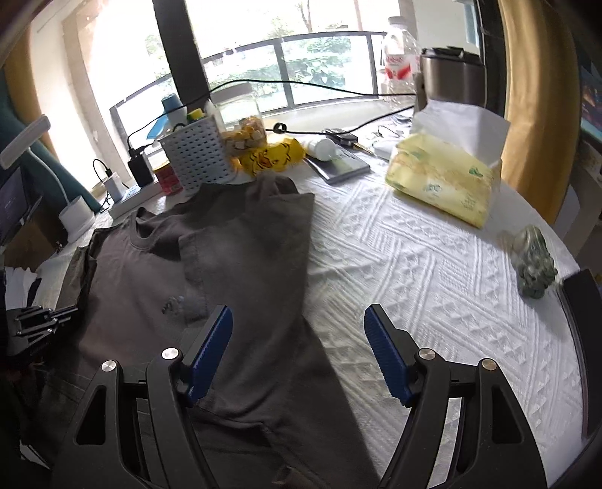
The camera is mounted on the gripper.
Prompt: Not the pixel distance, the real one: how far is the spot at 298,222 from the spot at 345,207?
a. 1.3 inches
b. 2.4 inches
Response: b.

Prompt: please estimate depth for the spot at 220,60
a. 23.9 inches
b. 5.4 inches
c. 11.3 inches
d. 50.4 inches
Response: d.

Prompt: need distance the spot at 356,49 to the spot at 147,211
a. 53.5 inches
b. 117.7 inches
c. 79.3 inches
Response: c.

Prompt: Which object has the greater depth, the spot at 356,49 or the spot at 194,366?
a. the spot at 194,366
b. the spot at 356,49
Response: b.

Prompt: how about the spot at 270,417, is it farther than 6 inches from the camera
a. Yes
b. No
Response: b.

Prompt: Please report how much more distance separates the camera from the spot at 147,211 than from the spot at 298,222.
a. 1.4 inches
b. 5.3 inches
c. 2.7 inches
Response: b.

